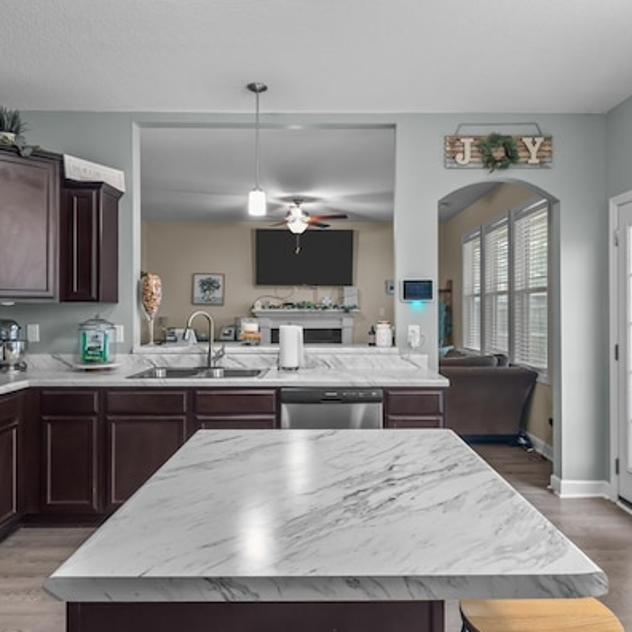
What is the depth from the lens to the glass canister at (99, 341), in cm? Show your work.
Edges: (98, 316), (98, 365)
Real size across the view ≈ 31.6 cm
Size in the image = 365 − 316 = 49 px
Focal length ≈ 580 px
Depth = focal length × real size ÷ size in the image = 580 × 31.6 ÷ 49 = 374.0 cm
